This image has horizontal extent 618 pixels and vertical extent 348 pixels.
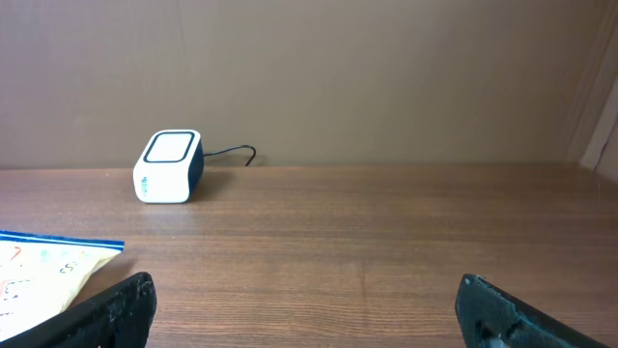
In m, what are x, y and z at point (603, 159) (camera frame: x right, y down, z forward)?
(0.555, -0.026, 0.579)

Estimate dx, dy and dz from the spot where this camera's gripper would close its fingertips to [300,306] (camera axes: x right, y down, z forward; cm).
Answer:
(-0.5, 9.9, 21.8)

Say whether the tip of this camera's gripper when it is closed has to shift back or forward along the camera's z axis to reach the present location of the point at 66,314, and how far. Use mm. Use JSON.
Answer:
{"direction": "back", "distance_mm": 29}

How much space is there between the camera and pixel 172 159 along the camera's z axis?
0.501 m

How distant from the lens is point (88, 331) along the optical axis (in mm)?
67

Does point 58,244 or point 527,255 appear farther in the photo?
point 527,255

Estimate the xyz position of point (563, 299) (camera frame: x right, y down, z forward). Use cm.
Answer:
(26.1, 12.8, 31.5)

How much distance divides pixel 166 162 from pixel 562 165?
0.732m

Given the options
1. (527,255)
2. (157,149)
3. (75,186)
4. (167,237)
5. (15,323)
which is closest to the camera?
(15,323)

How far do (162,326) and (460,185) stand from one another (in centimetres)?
49.0

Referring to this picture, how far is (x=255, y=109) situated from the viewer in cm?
59.8

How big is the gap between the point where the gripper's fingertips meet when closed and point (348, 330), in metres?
0.226

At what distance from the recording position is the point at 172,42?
550 mm

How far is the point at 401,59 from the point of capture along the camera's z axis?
1.818 feet

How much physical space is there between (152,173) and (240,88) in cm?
22.0

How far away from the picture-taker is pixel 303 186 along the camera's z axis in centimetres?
55.1

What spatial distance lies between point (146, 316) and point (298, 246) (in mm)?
314

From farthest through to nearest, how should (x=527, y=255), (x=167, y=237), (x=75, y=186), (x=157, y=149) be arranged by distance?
1. (x=75, y=186)
2. (x=157, y=149)
3. (x=167, y=237)
4. (x=527, y=255)

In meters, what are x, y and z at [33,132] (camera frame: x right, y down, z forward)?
(-0.553, -0.081, 0.628)

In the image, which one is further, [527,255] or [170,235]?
[170,235]

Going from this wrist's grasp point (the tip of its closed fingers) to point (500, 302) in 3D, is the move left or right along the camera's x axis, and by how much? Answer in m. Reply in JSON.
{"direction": "right", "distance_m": 0.047}

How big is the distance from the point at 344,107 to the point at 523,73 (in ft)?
1.071

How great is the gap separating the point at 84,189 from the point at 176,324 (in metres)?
0.391

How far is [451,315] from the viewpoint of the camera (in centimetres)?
29.9

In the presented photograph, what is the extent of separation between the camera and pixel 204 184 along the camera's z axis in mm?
563

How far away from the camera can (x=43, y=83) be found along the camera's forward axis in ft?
1.921

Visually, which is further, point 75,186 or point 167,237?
point 75,186
